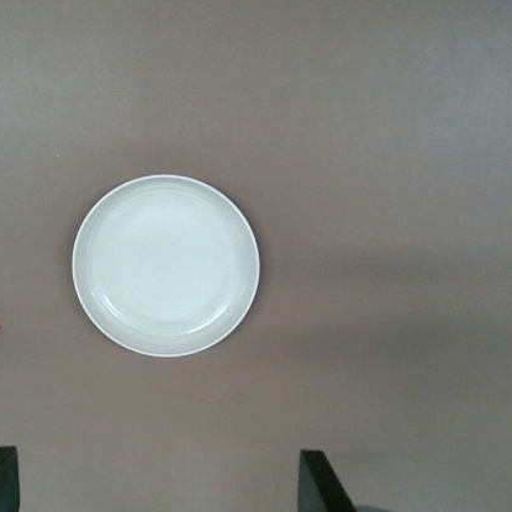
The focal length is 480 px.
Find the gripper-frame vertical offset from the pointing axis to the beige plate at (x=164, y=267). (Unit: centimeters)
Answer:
3.9 cm up.
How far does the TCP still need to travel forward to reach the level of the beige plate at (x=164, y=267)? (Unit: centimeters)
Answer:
37.1 cm.
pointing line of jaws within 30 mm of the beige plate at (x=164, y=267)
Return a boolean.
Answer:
False
